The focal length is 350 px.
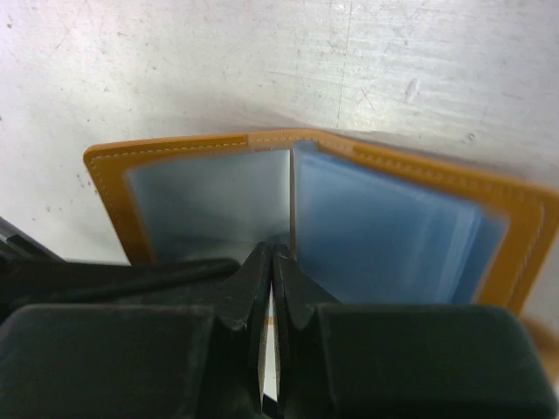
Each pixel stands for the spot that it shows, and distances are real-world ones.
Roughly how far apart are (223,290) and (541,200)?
8.9 cm

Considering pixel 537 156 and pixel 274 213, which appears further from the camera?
pixel 274 213

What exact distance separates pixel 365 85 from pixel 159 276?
3.80 inches

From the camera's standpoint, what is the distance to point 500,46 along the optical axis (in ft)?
0.280

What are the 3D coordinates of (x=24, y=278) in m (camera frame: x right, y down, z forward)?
(-0.080, 0.022, 0.107)

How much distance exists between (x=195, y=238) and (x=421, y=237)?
0.091 metres

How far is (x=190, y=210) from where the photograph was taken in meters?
0.141

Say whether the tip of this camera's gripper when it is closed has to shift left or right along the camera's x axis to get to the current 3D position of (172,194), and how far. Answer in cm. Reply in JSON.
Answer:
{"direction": "left", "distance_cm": 3.9}

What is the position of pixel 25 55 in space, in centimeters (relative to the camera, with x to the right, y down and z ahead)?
(-15.3, -9.3, 20.7)

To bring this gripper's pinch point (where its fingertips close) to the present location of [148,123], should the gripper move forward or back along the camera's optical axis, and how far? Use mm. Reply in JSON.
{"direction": "forward", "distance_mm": 24}

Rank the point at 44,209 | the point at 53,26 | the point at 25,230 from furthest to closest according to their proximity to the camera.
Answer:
the point at 25,230 > the point at 44,209 > the point at 53,26

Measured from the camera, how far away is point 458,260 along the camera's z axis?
105mm

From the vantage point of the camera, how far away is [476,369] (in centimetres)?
3.0

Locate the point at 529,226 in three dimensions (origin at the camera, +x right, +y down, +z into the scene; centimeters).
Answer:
(7.0, 0.5, 9.5)

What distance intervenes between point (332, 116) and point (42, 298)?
11.0cm

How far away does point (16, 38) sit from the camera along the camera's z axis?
20.4cm

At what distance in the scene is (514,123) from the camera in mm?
91

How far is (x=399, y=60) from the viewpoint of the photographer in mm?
99

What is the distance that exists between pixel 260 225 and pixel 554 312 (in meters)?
0.104

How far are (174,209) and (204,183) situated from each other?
0.017 metres

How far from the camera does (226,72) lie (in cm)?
13.4

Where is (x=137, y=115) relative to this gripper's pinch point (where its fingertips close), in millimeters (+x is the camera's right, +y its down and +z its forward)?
(-69, -66, 26)

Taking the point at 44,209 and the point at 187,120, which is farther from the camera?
the point at 44,209

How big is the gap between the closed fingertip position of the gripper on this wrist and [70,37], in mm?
152

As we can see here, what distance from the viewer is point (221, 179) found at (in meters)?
0.135

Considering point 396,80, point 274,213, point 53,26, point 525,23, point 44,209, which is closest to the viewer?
point 525,23

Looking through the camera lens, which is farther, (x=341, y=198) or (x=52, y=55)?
(x=52, y=55)
